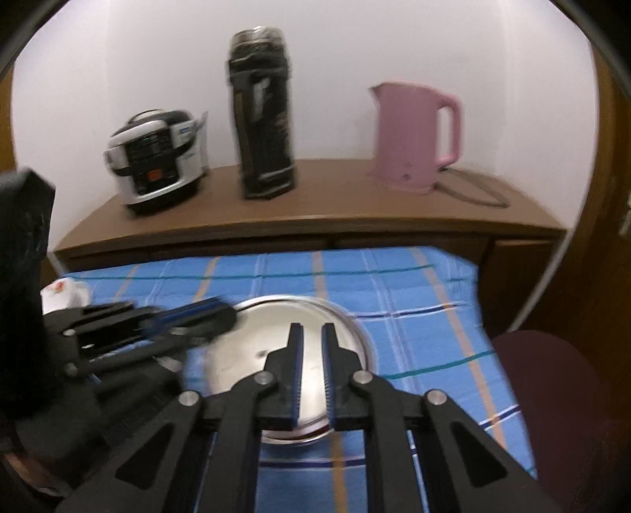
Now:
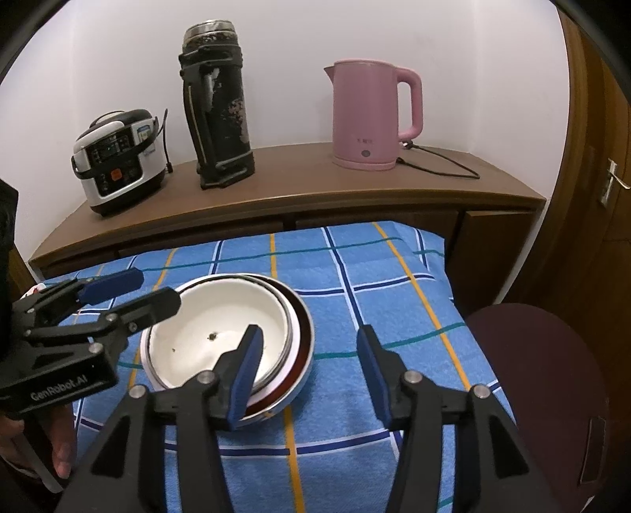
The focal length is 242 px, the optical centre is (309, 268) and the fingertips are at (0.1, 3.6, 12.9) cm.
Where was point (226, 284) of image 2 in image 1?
[282, 307]
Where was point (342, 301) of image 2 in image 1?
[383, 327]
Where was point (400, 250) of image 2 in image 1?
[436, 278]
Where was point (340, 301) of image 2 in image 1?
[381, 326]
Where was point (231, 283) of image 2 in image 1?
[287, 306]
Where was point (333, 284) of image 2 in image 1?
[374, 309]
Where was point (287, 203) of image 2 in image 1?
[332, 223]
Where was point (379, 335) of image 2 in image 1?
[415, 360]
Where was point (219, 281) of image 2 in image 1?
[275, 304]
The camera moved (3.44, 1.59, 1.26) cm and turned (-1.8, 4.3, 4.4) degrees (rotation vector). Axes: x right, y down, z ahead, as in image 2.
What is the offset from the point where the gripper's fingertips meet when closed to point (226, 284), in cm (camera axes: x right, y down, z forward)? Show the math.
Match in image 1: (282, 307)
Lens distortion: too large to triangulate
Depth by eye ~ 18.8 cm
Right of the camera ~ -6.8 cm
Down from the camera ~ 1.3 cm
Offset = (right, down, depth) - fingertips = (-6.8, 1.3, 18.8) - (0.1, 3.6, 12.9) = (-6.9, -2.3, 5.9) cm
Between the fingers? no
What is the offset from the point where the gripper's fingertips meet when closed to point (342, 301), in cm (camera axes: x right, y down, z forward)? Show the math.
Match in image 1: (383, 327)
Lens distortion: too large to triangulate
Depth by eye ~ 25.2 cm
Right of the camera = (x - centre x) * depth / focal length = (342 - 309) * 25.2 / 242 = 3.4 cm
Down from the camera = (y - centre y) * depth / focal length = (301 - 268) * 25.2 / 242 = 3.4 cm
Offset = (right, down, depth) - fingertips = (3.4, 3.4, 25.2) - (0.1, 3.6, 12.9) = (3.3, -0.2, 12.3) cm
Between the fingers? no
